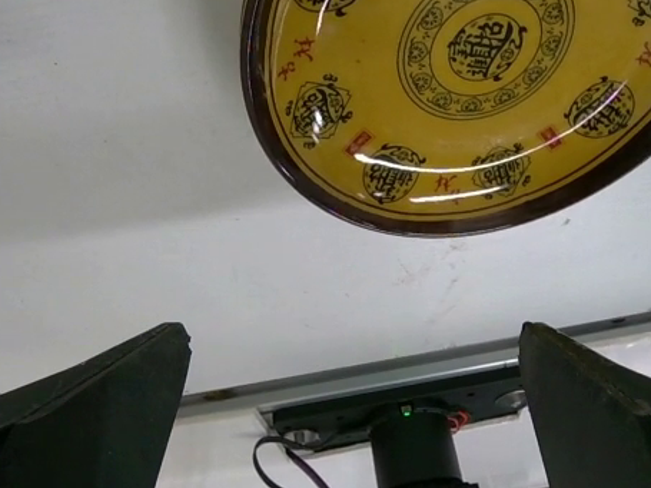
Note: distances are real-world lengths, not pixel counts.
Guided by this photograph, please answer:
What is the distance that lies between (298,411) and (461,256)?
8.02 inches

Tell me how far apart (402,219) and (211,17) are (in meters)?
0.095

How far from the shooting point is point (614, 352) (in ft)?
1.285

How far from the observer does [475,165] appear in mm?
208

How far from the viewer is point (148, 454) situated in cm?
12.3

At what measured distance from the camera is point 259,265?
0.271 metres

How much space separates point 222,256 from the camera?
0.862 ft

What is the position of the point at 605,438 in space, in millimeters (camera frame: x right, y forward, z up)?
(47, 88, -32)

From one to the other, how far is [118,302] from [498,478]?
1.830 feet

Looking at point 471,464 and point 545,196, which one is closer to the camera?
point 545,196

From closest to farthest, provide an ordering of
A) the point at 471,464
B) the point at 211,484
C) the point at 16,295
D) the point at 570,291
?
the point at 16,295
the point at 570,291
the point at 211,484
the point at 471,464

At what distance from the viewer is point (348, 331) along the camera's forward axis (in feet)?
1.081

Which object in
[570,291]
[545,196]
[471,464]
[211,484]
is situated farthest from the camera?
[471,464]

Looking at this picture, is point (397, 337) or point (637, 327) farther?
point (637, 327)

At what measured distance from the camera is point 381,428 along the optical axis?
40.1 centimetres

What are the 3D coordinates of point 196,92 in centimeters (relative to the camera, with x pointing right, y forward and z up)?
(-4.2, 19.2, 5.0)

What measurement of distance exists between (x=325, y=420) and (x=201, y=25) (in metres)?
0.332

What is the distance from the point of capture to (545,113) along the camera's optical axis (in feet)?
0.633

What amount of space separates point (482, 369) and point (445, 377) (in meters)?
0.028

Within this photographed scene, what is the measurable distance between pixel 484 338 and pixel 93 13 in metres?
0.285

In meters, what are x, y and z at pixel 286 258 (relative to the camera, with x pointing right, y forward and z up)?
(-0.018, 0.269, -0.007)

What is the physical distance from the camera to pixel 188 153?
0.213 m
